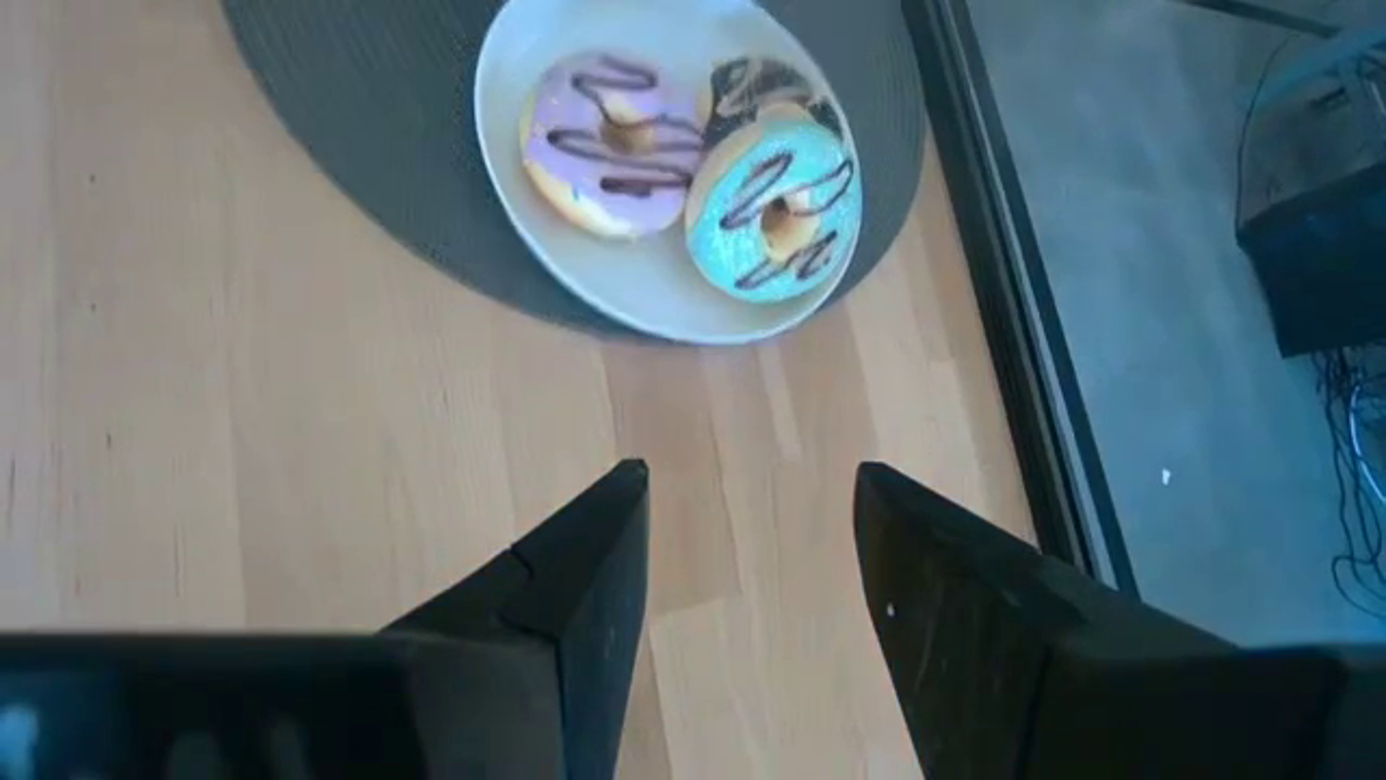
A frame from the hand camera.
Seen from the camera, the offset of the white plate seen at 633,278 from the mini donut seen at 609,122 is 9 mm right, 65 mm down and 13 mm forward.
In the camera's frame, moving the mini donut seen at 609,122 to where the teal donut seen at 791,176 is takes 78 mm right, 24 mm down and 1 mm back.
